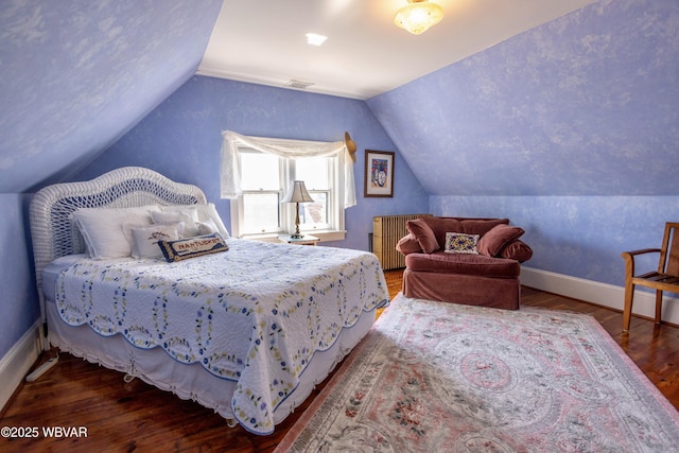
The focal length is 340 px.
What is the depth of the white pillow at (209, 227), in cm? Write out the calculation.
Opposite edges: (197, 227), (217, 227)
Real size ≈ 17.4 cm
Size in pixels = 217 − 197 = 20 px
Depth = focal length × real size ÷ size in pixels = 340 × 17.4 ÷ 20 = 295.8 cm
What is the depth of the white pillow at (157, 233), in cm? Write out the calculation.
Opposite edges: (131, 236), (181, 236)
Real size ≈ 38.2 cm
Size in pixels = 181 − 131 = 50 px
Depth = focal length × real size ÷ size in pixels = 340 × 38.2 ÷ 50 = 259.8 cm
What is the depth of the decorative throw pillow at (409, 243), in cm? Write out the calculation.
Opposite edges: (396, 250), (422, 250)
Real size ≈ 29.9 cm
Size in pixels = 422 − 396 = 26 px
Depth = focal length × real size ÷ size in pixels = 340 × 29.9 ÷ 26 = 391.0 cm
